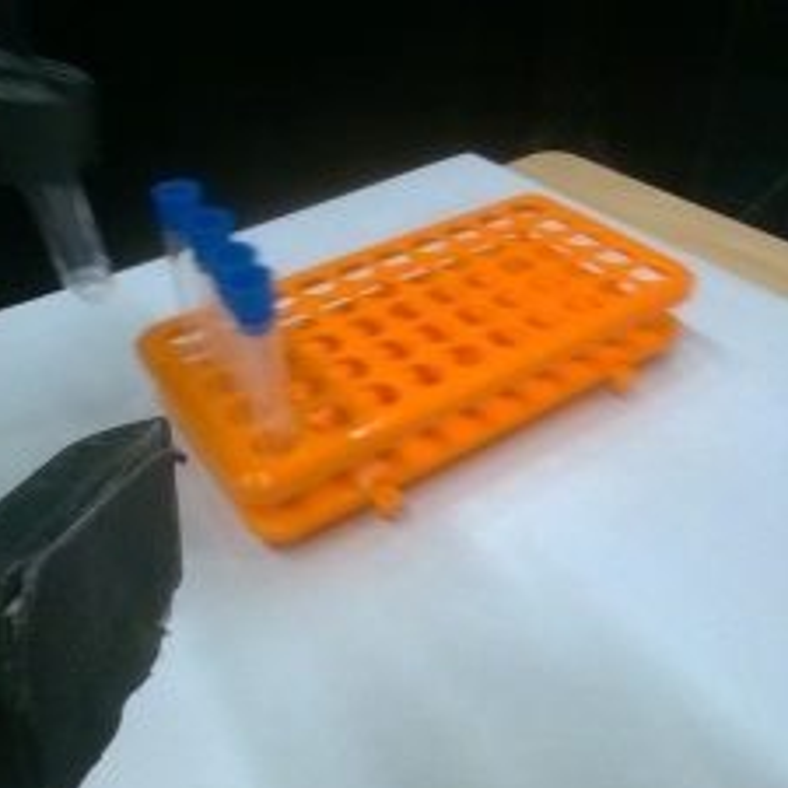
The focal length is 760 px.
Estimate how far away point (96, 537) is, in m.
0.074
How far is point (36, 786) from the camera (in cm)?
6.6
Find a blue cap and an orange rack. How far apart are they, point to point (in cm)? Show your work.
Blue cap: pixel (176, 194), depth ≈ 28.1 cm
Orange rack: pixel (457, 327), depth ≈ 33.9 cm
Offset in the image plane ≈ 11.5 cm
Depth offset = 33.9 − 28.1 = 5.8 cm
Distance = √(offset in the image plane² + depth offset²) = √(11.5² + 5.8²) = 12.9 cm
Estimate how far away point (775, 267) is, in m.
0.494
